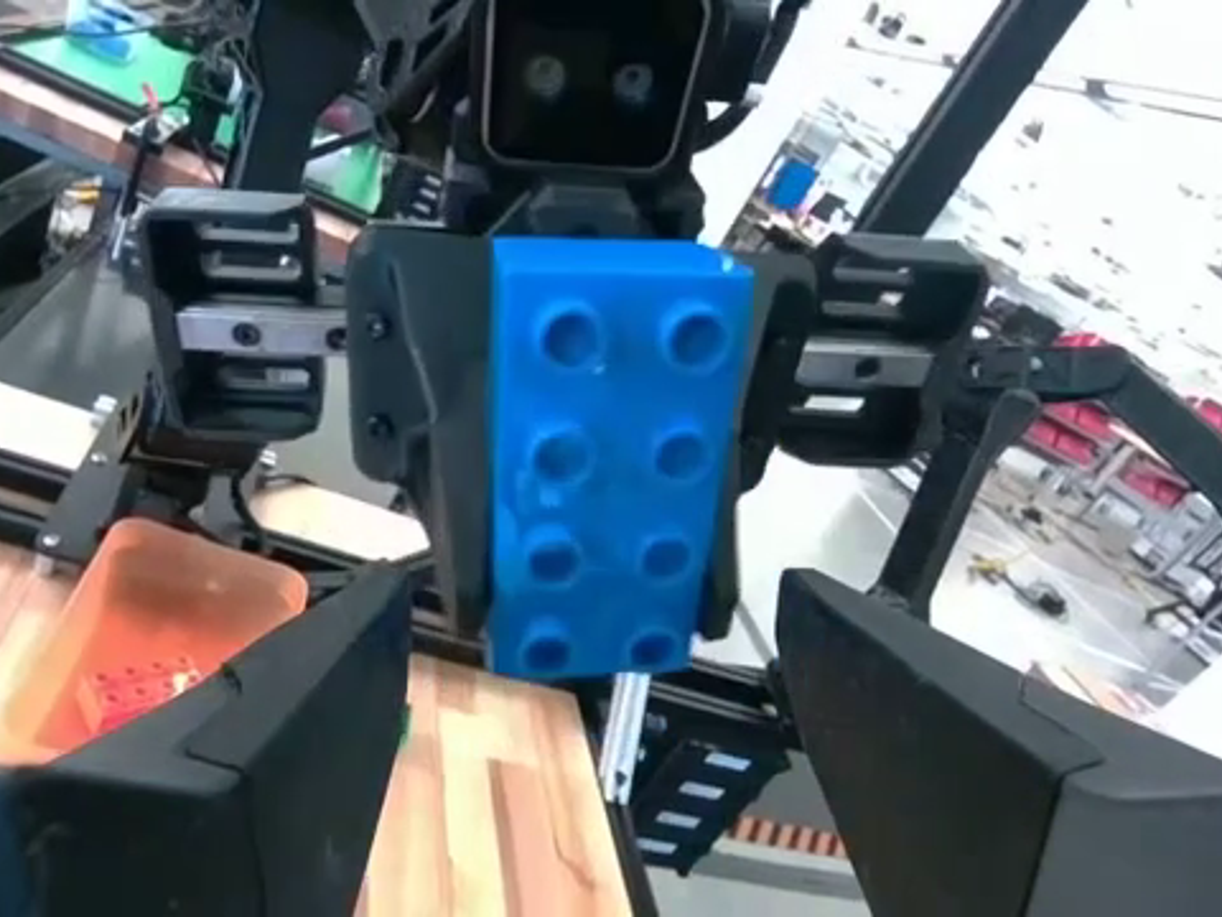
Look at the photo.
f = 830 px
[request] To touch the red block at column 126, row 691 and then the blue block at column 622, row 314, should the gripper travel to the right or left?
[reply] Right.
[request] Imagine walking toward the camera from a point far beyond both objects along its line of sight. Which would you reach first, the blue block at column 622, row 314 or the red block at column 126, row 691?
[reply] The red block.
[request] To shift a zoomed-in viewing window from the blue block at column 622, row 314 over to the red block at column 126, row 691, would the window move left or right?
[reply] Left.
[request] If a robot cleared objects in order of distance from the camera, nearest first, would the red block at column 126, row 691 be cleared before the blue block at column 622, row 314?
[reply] No.
